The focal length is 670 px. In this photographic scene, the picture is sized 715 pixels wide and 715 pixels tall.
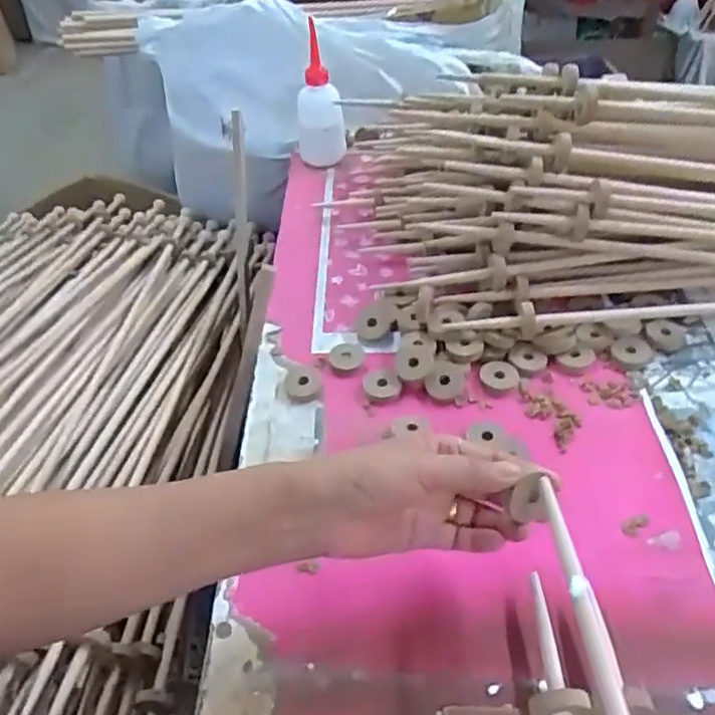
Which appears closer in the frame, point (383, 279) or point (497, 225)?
point (497, 225)

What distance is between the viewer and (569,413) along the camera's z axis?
57.1 centimetres

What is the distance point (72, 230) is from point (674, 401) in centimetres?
91.0

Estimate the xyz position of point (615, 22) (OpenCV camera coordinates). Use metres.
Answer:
(0.747, -0.972, 1.941)

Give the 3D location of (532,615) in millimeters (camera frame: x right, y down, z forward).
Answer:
(116, 171, 444)

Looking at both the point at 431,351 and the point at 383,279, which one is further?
the point at 383,279

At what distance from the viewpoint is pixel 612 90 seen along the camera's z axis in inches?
24.16

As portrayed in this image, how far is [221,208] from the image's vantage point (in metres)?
1.041

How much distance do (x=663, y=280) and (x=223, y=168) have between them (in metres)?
0.633

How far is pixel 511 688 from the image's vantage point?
42.1 centimetres

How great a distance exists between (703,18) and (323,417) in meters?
2.172

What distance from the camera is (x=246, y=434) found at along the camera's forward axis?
1.901 feet

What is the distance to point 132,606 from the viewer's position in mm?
367

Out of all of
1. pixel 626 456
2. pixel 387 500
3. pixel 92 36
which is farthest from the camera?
pixel 92 36

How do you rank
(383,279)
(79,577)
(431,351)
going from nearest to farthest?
1. (79,577)
2. (431,351)
3. (383,279)

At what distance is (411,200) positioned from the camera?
0.732m

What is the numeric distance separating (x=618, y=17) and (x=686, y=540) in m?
1.916

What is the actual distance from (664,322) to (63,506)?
21.03 inches

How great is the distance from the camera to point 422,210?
2.349 ft

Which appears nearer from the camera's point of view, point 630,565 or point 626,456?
point 630,565

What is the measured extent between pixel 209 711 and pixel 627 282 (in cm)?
50.6

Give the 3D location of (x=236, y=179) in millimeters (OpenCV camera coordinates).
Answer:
(-179, -263, 988)

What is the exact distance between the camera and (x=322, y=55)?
896 millimetres
